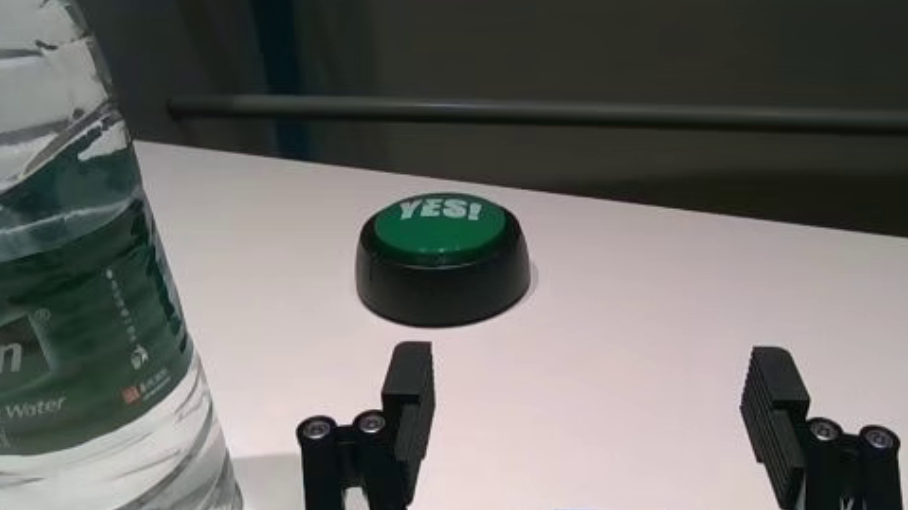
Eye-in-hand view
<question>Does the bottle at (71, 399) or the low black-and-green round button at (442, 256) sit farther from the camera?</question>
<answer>The low black-and-green round button.</answer>
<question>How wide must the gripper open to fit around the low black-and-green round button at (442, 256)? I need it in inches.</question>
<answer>3.2 inches.</answer>
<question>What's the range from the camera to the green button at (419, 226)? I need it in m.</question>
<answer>0.356 metres.</answer>
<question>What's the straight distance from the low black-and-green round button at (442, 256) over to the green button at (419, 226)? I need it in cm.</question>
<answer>2.5 centimetres.</answer>
